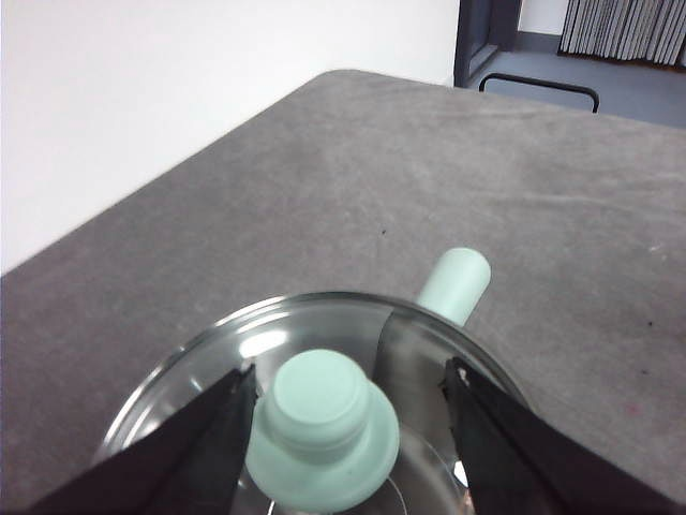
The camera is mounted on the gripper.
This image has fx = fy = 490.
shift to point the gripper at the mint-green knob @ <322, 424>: left by 0.4 inches / down by 0.8 inches
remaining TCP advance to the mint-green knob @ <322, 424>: 0.2 inches
